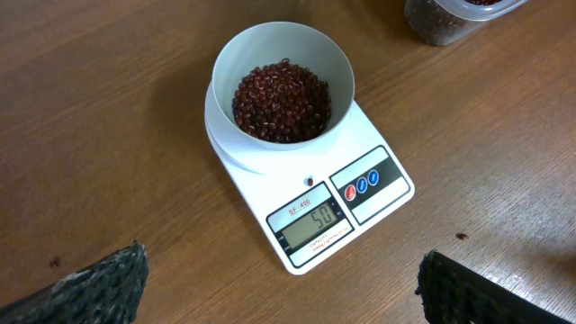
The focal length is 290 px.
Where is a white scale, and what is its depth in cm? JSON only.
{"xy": [312, 217], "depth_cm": 27.7}
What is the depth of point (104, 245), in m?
0.276
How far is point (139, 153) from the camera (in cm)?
30.6
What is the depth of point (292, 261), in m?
0.266
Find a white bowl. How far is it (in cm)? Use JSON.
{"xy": [271, 41], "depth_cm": 27.5}
